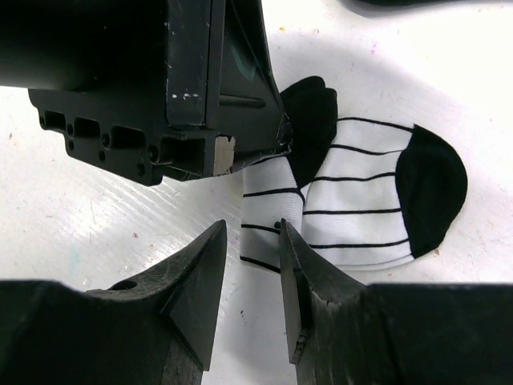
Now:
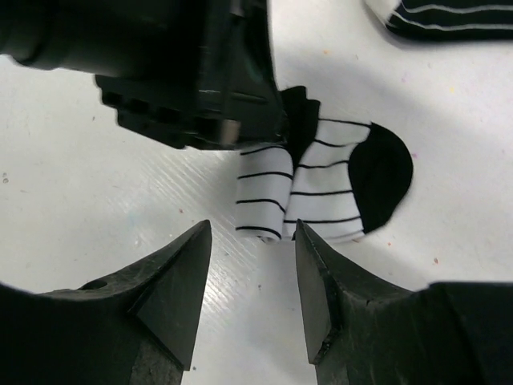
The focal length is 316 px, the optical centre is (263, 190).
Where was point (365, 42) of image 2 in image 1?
[326, 12]
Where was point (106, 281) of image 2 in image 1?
on the gripper
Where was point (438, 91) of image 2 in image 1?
[414, 61]
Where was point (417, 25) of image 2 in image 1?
out of view
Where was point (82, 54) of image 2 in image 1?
moved
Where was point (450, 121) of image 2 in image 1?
[430, 93]
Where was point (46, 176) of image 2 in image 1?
out of view
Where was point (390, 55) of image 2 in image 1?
[356, 25]
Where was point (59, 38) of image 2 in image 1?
moved
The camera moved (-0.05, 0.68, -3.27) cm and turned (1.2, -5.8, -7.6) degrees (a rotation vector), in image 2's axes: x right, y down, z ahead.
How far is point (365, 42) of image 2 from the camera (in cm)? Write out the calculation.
Same point in image 1: (326, 12)
Lens distortion: small
Without the rotation = (326, 12) rotated by (-1.2, 5.8, 7.6) degrees = (382, 28)
Parallax in x = 382 − 365 = 17 px
Pixels from centre = 382 − 263 = 119 px
Depth = (focal length × move right − pixels from centre × move ahead) ÷ parallax = (316 × (-0.05) − 119 × (-3.27)) ÷ 17 = (-15.8 − (-389.13)) ÷ 17 = 373.33 ÷ 17 = 22.0 cm
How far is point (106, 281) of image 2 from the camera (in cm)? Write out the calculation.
Same point in image 1: it moves with the camera, so can't triangulate
Estimated depth ≈ 7.9 cm
